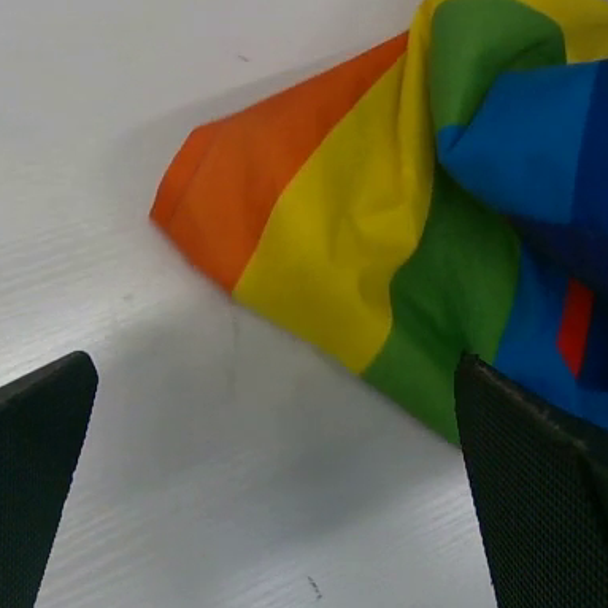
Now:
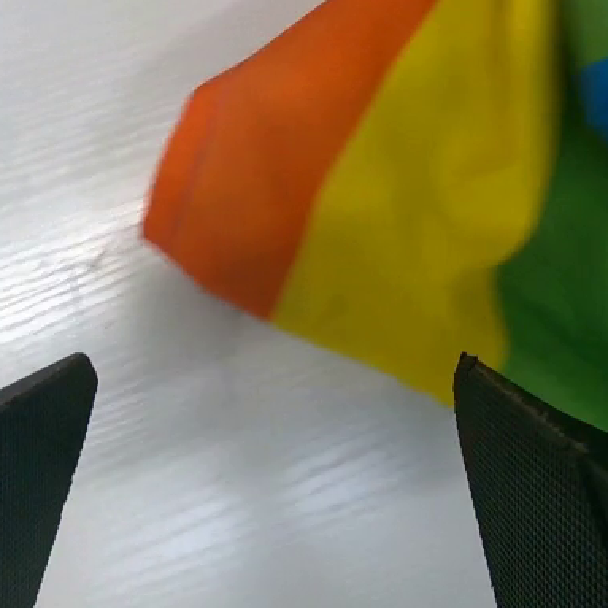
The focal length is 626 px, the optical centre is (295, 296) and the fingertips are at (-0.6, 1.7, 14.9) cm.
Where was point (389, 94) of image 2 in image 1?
[324, 152]
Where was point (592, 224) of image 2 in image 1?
[462, 257]
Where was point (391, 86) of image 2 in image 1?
[326, 147]
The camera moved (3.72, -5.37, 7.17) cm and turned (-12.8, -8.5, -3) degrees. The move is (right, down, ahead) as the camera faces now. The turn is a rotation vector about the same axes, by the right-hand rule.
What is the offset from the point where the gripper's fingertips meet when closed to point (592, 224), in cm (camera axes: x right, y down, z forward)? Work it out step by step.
Same point in image 1: (462, 257)
Lens distortion: small
Corrected for the turn = (462, 257) rotated by (12.8, 8.5, 3) degrees = (582, 118)
Parallax in y = 118 − 224 = -106 px
Pixels from centre = 118 − 296 = -178 px
Depth = (focal length × move down − pixels from centre × move ahead) / parallax = (626 × (-5.37) − (-178) × 7.17) / (-106) = (-3361.62 − (-1276.26)) / (-106) = -2085.36 / (-106) = 19.7 cm
Right of the camera = (x − centre x) × depth / focal length = (592 − 295) × 19.7 / 626 = 9.3 cm
Down from the camera = (y − centre y) × depth / focal length = (224 − 296) × 19.7 / 626 = -2.3 cm
From the fingertips = (right, down, depth) − fingertips = (9.3, -2.3, 19.7) − (-0.6, 1.7, 14.9) = (9.9, -4.0, 4.8) cm
Between the fingers? no
